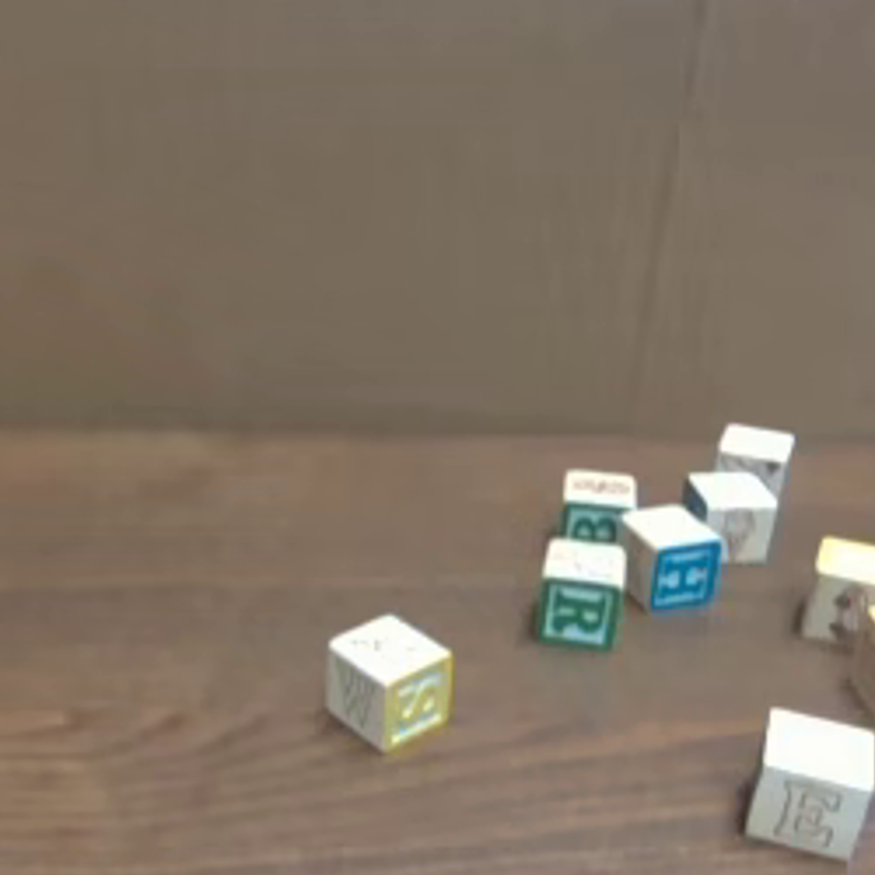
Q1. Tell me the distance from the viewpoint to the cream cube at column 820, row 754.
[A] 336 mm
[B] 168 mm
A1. [A]

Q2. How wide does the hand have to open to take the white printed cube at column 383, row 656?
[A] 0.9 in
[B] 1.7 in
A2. [B]

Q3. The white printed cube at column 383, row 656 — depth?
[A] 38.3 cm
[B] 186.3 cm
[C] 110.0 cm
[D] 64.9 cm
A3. [A]

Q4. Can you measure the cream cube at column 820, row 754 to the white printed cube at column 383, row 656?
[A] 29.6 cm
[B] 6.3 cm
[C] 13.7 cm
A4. [C]

